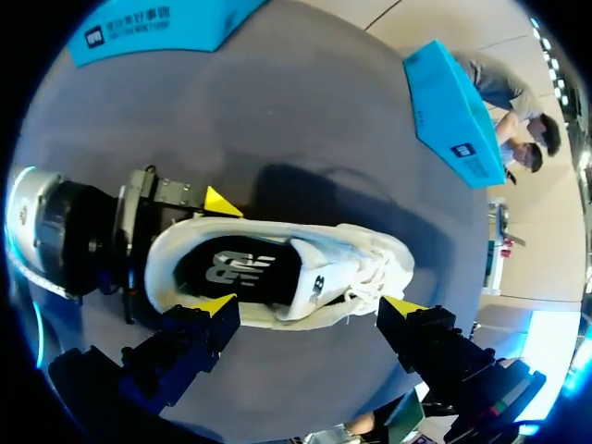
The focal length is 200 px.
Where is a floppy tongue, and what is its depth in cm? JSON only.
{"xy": [327, 270], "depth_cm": 11.9}
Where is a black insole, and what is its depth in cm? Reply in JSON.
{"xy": [255, 268], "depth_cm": 16.4}
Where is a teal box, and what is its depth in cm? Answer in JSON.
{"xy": [453, 120], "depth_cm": 24.8}
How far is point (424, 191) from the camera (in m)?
0.334
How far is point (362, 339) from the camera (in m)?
0.266
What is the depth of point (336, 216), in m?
0.246
